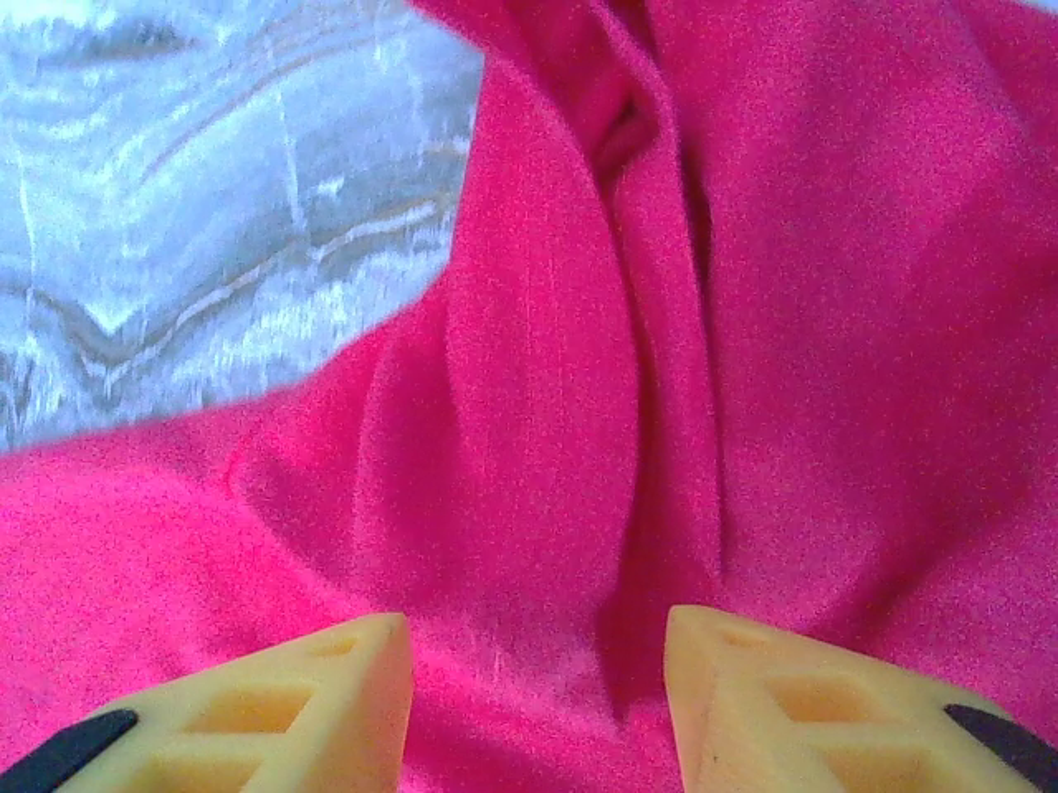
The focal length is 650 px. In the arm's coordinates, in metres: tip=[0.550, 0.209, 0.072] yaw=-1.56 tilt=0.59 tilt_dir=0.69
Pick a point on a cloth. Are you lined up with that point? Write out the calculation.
Cloth: pixel (546, 415)
Spot straight below the gripper: (611, 575)
Gap right in the picture: about -0.012 m
Gap up in the picture: about 0.032 m
Picture right, in the arm's axes = (cos(yaw), sin(yaw)) = (cos(-1.56), sin(-1.56)) = (0.011, -1.000)
Picture up, in the arm's axes = (-sin(yaw), cos(yaw)) = (1.000, 0.011)
Move = gap right * picture right + gap up * picture up = -0.012 * (0.011, -1.000) + 0.032 * (1.000, 0.011) = (0.032, 0.012) m
Target = tip + move = (0.550, 0.209) + (0.032, 0.012) = (0.582, 0.221) m
Length of the move = sqrt(0.032^2 + 0.012^2) = 0.034 m
Lined up (within 0.02 m)? 0.034 >= 0.02, so no
